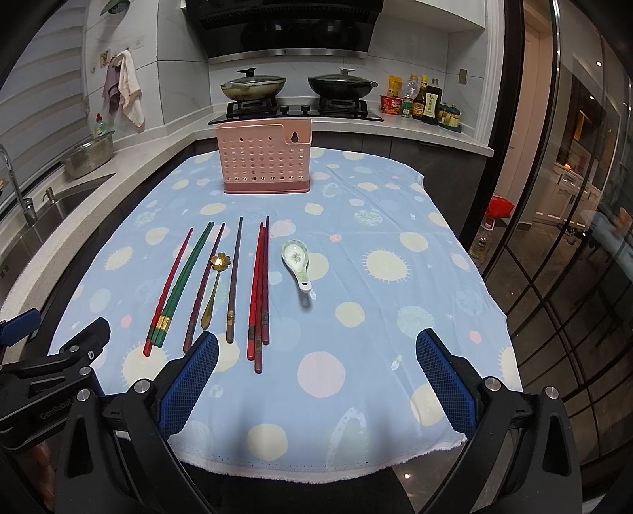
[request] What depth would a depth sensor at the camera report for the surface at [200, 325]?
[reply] Estimated at 0.251 meters.
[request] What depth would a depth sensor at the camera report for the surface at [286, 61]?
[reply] Estimated at 1.024 meters.
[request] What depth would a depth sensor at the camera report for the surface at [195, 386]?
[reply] Estimated at 0.084 meters.
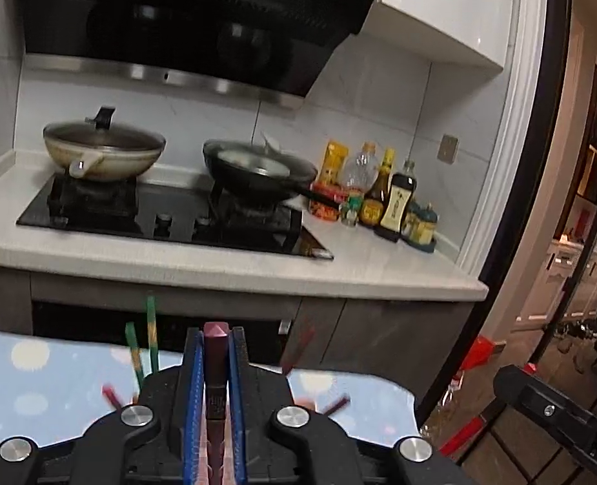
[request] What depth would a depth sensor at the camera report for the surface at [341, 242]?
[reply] Estimated at 1.158 meters.
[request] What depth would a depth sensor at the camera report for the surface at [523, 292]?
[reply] Estimated at 2.339 meters.
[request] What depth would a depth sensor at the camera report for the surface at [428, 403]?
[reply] Estimated at 1.354 meters.
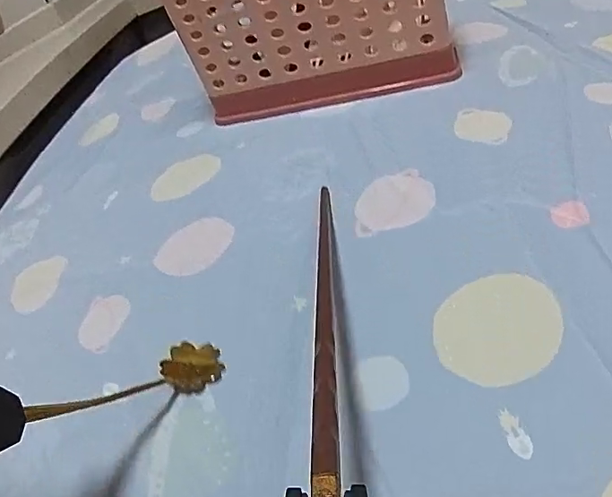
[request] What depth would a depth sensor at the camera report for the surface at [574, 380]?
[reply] Estimated at 0.176 meters.
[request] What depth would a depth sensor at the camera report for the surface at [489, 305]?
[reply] Estimated at 0.212 meters.
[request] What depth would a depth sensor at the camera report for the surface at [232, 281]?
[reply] Estimated at 0.271 meters.
